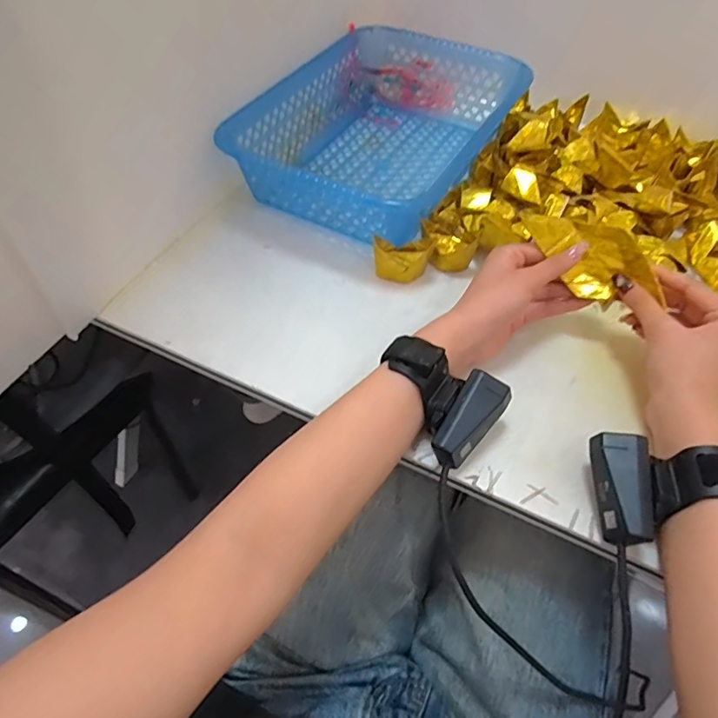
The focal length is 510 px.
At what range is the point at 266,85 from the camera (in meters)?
0.552

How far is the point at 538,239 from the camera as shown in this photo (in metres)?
0.427

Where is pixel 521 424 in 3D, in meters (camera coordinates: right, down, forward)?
(0.127, 0.052, 0.404)

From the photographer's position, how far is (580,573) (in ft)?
1.308

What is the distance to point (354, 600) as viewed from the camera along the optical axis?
421 millimetres

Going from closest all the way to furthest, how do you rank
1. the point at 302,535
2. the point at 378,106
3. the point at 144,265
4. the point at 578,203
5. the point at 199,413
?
the point at 302,535 → the point at 144,265 → the point at 578,203 → the point at 378,106 → the point at 199,413

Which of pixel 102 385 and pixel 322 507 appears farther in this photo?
pixel 102 385

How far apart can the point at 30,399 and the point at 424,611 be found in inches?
21.35

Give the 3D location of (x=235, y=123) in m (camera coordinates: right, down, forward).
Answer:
(-0.127, -0.240, 0.525)

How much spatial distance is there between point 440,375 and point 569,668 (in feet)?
0.804

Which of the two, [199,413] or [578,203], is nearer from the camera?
[578,203]

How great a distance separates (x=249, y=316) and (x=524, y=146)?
360 mm

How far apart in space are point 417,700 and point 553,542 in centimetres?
16.8

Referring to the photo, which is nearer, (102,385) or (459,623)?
(459,623)

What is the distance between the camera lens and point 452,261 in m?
0.506

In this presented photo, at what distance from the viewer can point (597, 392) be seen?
42.4 centimetres

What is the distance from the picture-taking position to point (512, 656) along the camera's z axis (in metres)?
0.397

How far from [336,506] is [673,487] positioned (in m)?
0.218

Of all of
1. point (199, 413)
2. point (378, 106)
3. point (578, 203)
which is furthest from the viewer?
point (199, 413)

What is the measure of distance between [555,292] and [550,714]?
332 mm

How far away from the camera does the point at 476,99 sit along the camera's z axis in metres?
0.653

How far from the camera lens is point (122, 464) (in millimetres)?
1125

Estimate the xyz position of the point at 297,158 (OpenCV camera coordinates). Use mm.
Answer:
(-74, -241, 619)
